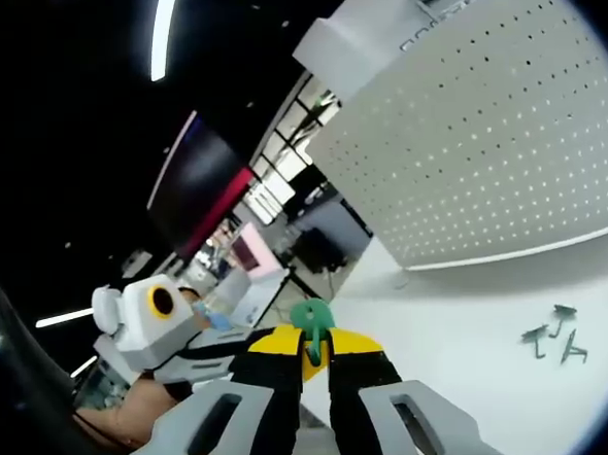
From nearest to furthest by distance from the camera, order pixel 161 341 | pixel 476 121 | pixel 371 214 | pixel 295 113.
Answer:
pixel 161 341 < pixel 476 121 < pixel 371 214 < pixel 295 113

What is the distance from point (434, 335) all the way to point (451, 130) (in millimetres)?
321

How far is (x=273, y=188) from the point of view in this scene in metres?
5.502

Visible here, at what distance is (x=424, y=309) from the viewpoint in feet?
1.151

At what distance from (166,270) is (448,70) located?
6.427 m

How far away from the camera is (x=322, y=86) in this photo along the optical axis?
3215mm

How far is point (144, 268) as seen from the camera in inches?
175.97

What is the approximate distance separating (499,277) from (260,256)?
2.600 feet

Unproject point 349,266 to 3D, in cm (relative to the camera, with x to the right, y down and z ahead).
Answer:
(56.4, 47.9, 263.1)

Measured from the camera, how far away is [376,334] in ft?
1.295

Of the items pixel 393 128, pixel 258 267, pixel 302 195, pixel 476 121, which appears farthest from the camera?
pixel 302 195

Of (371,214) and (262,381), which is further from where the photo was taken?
(371,214)

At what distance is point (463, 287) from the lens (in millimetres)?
309

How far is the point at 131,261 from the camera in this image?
3976 mm

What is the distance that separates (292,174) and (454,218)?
4964 millimetres

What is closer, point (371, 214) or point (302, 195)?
point (371, 214)

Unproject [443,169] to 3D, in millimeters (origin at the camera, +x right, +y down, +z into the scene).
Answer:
(204, -86, 266)

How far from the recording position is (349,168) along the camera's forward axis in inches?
15.38

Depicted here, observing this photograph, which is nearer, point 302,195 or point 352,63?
point 352,63

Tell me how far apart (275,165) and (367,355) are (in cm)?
541.1

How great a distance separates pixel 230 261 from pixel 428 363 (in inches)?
173.45

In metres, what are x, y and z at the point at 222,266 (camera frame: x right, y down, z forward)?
(-1.745, 0.816, 4.373)

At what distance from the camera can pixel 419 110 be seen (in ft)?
0.760
